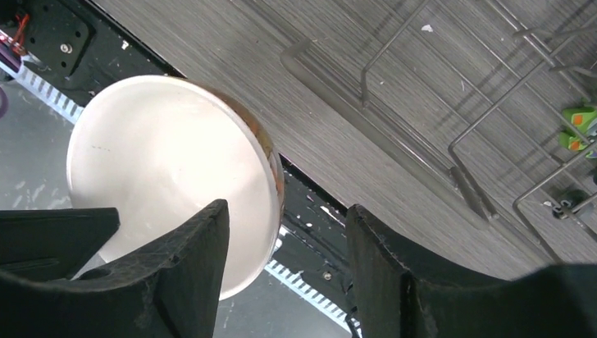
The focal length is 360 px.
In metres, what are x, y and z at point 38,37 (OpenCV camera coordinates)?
(-0.281, -0.142, 0.374)

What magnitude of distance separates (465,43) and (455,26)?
18mm

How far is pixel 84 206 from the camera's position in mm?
184

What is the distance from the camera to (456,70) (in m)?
0.339

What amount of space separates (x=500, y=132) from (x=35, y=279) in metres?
0.387

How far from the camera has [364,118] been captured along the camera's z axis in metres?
0.368

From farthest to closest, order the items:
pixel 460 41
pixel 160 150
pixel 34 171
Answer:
pixel 34 171
pixel 460 41
pixel 160 150

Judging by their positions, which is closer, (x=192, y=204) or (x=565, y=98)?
(x=192, y=204)

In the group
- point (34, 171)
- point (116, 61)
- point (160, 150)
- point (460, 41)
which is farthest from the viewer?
point (34, 171)

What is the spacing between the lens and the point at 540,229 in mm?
388

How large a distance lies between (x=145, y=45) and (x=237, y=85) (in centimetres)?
10.9

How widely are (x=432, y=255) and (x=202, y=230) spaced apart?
0.064 meters

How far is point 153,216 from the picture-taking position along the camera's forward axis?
20.6 centimetres

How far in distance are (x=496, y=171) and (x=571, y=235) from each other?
0.374ft

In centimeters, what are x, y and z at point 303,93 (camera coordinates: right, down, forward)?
(0.5, -7.8, 36.9)

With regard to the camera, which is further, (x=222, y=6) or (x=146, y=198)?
(x=222, y=6)

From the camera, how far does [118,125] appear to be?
177 millimetres

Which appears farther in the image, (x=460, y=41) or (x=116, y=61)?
(x=116, y=61)

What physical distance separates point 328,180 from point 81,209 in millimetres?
265

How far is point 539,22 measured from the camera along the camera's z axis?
0.314 meters

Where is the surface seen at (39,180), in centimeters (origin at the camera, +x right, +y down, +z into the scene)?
(-33.8, 1.6, 45.4)

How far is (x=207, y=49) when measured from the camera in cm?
36.4

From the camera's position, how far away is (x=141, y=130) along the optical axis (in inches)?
7.34
